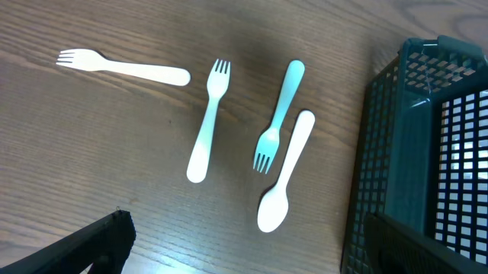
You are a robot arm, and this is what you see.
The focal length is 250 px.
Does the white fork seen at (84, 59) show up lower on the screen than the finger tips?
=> no
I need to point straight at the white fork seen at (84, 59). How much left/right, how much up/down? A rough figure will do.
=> 197 millimetres left / 26 millimetres up
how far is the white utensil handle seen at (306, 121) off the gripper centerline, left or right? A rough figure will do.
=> 78 millimetres right
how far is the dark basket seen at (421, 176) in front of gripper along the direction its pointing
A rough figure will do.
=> 201 millimetres
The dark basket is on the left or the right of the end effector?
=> right
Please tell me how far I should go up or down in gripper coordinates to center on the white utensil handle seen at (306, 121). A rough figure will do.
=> 50 millimetres down
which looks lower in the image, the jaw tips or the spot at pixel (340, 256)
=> the spot at pixel (340, 256)
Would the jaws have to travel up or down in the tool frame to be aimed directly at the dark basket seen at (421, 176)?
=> down
